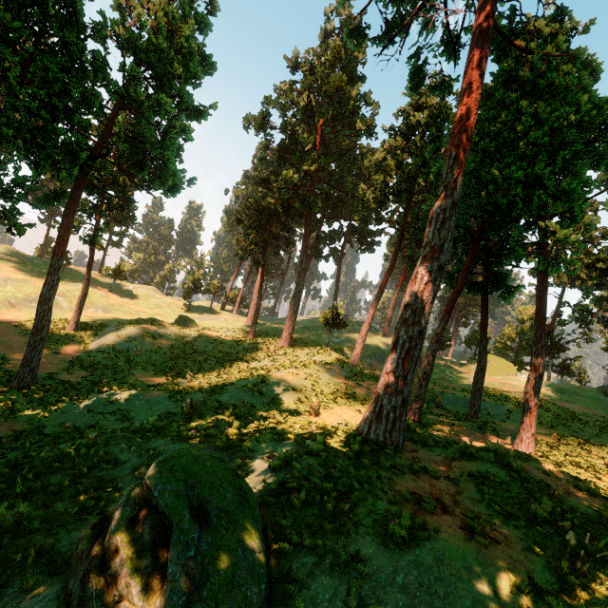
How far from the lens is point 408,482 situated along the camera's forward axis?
8.48 m

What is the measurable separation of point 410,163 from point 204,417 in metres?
24.8

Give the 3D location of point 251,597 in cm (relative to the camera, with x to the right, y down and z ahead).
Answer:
(-87, 481, 499)

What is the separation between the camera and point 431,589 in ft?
17.5

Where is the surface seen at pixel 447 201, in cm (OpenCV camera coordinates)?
(537, -381, 1135)

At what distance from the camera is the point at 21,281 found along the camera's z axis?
36.3 meters

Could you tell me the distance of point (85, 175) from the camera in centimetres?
1872

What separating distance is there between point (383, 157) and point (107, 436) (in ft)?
100

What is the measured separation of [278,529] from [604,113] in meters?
18.5

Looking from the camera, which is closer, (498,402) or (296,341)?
(498,402)

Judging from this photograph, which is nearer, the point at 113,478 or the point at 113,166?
the point at 113,478

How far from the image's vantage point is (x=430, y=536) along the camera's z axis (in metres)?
6.25

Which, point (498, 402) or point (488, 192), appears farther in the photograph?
point (498, 402)

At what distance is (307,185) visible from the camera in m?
47.2

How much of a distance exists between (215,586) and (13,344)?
27933 mm

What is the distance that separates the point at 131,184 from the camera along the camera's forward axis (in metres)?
31.4

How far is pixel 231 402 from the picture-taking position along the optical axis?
15266 mm

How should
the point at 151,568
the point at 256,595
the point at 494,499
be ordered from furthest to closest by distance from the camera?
the point at 494,499
the point at 256,595
the point at 151,568

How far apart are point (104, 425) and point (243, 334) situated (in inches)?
904

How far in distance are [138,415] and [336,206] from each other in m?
38.7

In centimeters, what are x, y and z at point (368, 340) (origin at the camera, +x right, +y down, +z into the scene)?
(929, 530, 4403)

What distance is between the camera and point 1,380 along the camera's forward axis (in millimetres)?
17562

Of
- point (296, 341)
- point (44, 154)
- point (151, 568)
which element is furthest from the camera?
point (296, 341)
